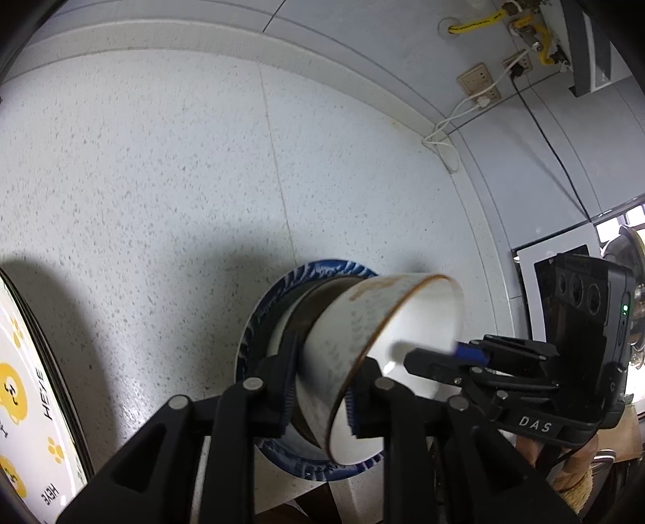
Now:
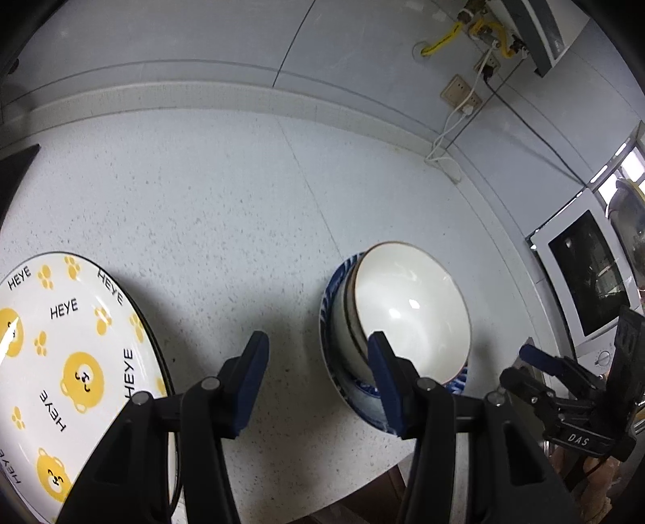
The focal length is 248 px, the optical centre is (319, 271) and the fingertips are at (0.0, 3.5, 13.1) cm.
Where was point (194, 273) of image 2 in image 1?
[113, 263]
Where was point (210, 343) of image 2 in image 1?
[127, 354]
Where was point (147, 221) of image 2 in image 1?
[74, 193]
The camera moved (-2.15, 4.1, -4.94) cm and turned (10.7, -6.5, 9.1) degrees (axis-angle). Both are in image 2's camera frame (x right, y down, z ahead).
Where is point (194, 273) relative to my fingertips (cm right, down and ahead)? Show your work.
In image 1: (113, 263)
Lens distortion: too large to triangulate
Estimated depth ~ 19.3 cm
Right of the camera ~ -10.7 cm
Down from the camera ~ 0.1 cm
Offset = (right, down, depth) - fingertips = (-10.7, 0.1, 19.3) - (0.0, 3.5, 13.1) = (-10.7, -3.4, 6.2) cm
Between the fingers? no
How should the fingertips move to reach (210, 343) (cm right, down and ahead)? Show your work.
In image 1: (127, 354)
Lens distortion: too large to triangulate
Estimated depth ~ 17.1 cm
Right of the camera ~ -8.3 cm
Down from the camera ~ 5.5 cm
Offset = (right, down, depth) - fingertips = (-8.3, 5.5, 17.1) - (0.0, 3.5, 13.1) = (-8.3, 2.0, 4.0) cm
Between the fingers? no
